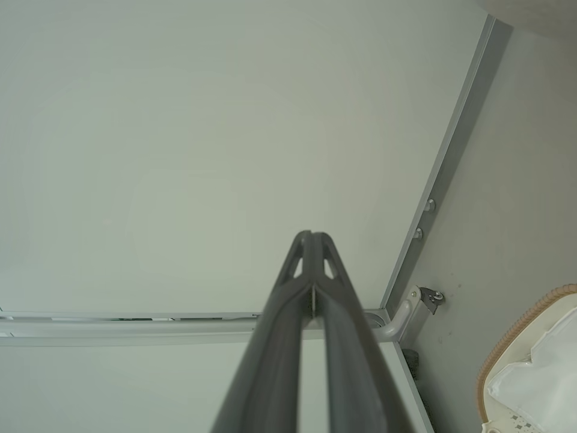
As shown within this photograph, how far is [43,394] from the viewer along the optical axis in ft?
2.19

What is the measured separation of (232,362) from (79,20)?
791mm

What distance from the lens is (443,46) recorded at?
55.9 centimetres

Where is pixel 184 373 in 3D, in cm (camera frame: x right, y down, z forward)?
(-25.8, 39.1, 74.1)

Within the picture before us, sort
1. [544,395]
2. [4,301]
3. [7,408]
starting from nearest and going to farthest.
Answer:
[544,395]
[7,408]
[4,301]

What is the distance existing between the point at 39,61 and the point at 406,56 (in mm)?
673

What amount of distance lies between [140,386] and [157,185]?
47.7cm

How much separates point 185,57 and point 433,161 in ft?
1.91

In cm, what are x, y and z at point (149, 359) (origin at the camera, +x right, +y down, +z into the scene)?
(-35.2, 36.6, 76.2)

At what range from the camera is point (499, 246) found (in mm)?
586

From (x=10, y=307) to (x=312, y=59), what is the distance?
1.03 meters

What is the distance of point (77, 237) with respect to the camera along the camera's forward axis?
724 mm

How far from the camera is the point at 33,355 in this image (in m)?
0.73

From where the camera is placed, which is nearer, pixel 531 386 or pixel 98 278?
pixel 531 386

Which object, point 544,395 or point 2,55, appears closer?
point 544,395

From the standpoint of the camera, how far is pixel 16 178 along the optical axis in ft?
2.06

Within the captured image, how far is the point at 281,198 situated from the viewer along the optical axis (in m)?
0.72

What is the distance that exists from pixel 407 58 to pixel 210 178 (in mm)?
482

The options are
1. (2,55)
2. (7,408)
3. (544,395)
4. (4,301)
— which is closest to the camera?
(544,395)

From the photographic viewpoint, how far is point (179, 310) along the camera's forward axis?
2.965 ft

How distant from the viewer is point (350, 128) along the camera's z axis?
2.100ft

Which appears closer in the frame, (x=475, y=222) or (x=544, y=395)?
(x=544, y=395)

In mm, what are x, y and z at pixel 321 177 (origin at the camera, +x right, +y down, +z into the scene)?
(79, -93, 701)
